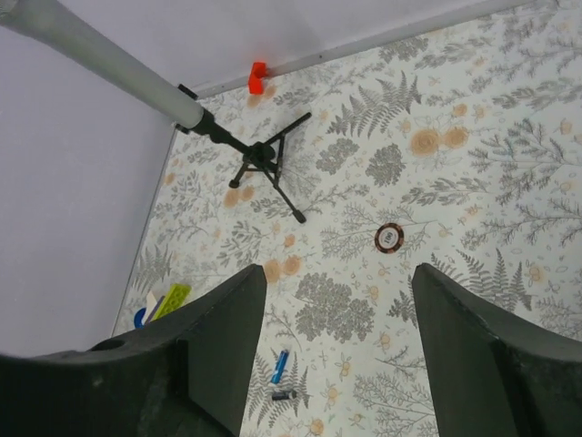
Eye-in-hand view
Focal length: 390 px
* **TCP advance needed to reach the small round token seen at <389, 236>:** 22 cm
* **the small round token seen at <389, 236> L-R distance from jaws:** right 6 cm
